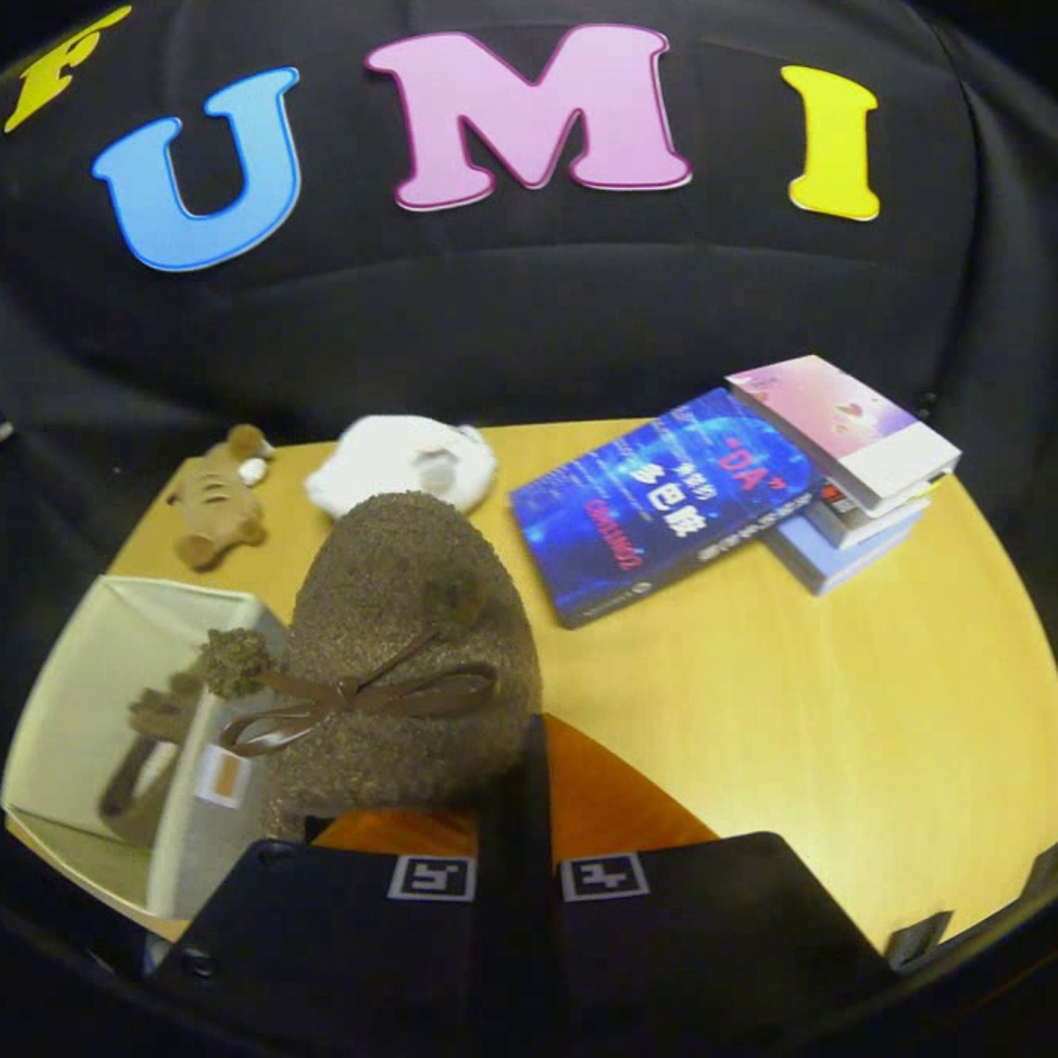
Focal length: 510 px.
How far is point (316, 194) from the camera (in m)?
0.472
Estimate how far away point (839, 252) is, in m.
0.526
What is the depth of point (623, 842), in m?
0.073
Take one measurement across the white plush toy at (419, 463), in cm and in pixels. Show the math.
Real size ≈ 18.2 cm
Edge pixels: (319, 469), (497, 460)
Size in pixels = √((497 − 319)² + (469 − 460)²) = 178 px
